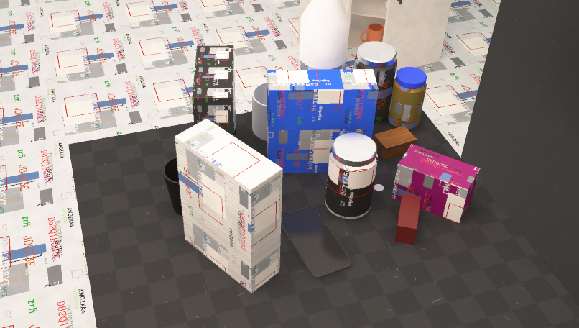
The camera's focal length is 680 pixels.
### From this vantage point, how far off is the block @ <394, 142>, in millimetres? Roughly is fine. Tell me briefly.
It's 1284 mm away.

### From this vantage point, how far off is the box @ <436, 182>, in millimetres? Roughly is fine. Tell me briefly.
It's 1140 mm away.

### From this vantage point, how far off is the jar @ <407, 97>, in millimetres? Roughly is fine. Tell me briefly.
It's 1304 mm away.

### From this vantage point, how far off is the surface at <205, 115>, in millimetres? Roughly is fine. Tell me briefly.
It's 1094 mm away.

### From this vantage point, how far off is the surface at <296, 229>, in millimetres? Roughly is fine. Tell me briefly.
It's 1135 mm away.

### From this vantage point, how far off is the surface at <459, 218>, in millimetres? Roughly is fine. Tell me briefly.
It's 1160 mm away.

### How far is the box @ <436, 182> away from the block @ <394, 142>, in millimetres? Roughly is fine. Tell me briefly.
About 168 mm.

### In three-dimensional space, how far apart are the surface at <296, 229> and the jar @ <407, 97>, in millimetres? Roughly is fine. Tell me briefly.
360 mm

